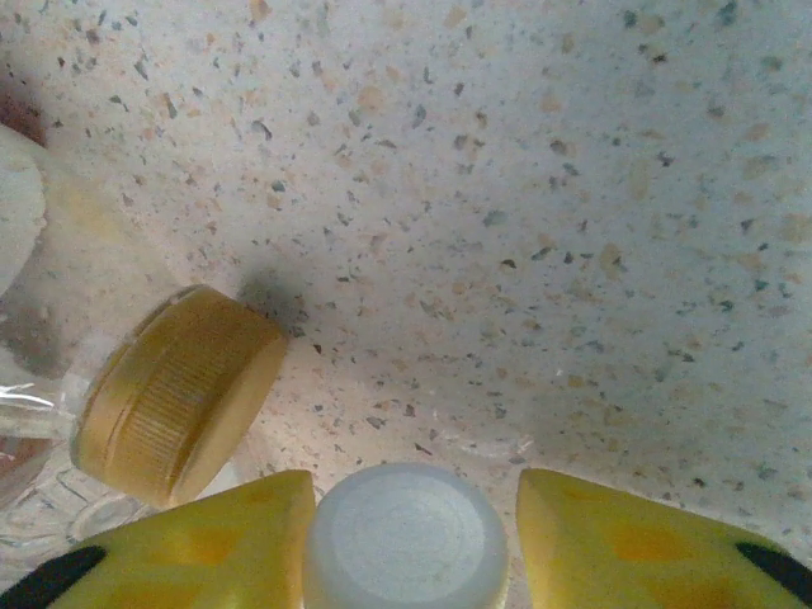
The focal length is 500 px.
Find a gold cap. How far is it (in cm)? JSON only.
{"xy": [178, 393], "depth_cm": 7.8}
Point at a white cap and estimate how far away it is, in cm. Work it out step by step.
Pixel: (406, 543)
Edges: (308, 536), (505, 536)
Size in pixels = 505 - 308 = 197 px
True size ≈ 3.1 cm
Distance = focal length × true size / size in pixels = 500 × 3.1 / 197 = 7.9 cm
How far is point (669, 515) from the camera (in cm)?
7.0
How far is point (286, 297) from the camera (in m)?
0.107
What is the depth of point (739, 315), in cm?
7.5
